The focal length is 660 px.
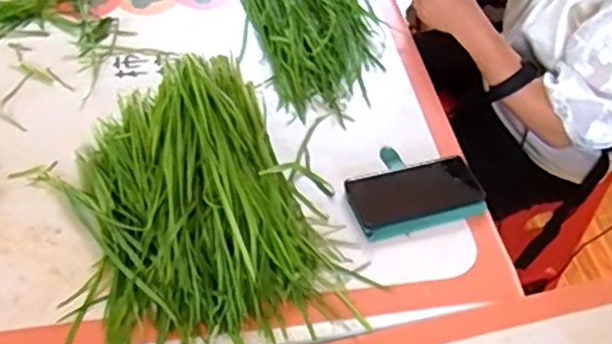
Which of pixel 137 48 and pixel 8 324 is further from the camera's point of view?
pixel 137 48

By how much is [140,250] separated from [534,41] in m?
0.68

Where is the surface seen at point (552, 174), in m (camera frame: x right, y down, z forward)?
(0.431, 0.006, 1.177)

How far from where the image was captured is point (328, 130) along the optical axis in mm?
921

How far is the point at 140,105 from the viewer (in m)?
0.83

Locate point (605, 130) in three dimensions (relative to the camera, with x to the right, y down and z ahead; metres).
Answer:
(0.426, -0.058, 0.962)

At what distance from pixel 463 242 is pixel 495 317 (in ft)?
0.34

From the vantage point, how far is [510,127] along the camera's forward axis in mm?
1163

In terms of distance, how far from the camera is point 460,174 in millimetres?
880

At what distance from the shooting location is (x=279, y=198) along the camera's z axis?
30.32 inches

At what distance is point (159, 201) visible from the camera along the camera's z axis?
2.412 feet

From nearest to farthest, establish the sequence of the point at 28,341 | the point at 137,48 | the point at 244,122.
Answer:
the point at 28,341 → the point at 244,122 → the point at 137,48

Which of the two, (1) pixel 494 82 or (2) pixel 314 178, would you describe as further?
(1) pixel 494 82

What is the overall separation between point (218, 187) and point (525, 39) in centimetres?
59.4

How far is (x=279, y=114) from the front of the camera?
931 mm

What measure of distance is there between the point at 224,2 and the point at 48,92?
32.9 centimetres

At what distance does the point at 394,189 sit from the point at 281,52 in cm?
28.8

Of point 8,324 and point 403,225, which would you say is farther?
point 403,225

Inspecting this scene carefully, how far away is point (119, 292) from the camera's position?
0.72 metres

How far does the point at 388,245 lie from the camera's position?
31.37 inches

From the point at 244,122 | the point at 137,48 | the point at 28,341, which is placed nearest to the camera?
the point at 28,341

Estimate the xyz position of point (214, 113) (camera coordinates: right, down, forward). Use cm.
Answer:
(-10.7, -6.7, 76.9)

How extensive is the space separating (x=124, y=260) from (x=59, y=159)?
189mm
